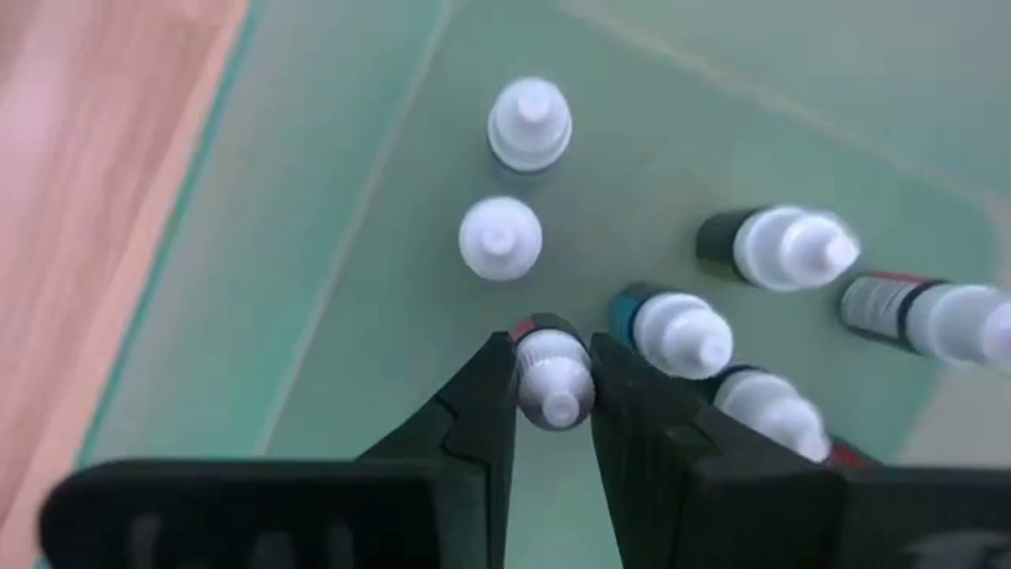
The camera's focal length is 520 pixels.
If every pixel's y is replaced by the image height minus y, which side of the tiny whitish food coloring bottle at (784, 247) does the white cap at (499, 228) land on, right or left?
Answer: Left.
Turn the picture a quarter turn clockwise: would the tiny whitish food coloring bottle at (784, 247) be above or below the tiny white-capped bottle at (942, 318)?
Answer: Above.
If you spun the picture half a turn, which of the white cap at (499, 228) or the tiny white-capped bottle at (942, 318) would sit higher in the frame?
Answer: The tiny white-capped bottle.
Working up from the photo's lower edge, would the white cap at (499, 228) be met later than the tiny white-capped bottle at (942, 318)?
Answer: Yes.
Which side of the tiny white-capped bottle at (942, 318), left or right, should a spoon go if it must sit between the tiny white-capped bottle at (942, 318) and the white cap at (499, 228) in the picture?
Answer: Left.
